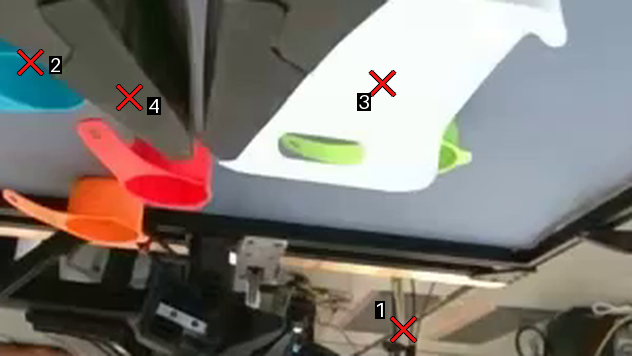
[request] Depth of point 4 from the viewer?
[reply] 8.1 cm
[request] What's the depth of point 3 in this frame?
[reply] 43.5 cm
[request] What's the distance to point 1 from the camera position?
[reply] 140.0 cm
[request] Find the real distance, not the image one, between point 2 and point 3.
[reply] 24.1 cm
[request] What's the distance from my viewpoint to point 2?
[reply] 46.8 cm
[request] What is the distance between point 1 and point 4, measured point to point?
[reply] 137.3 cm
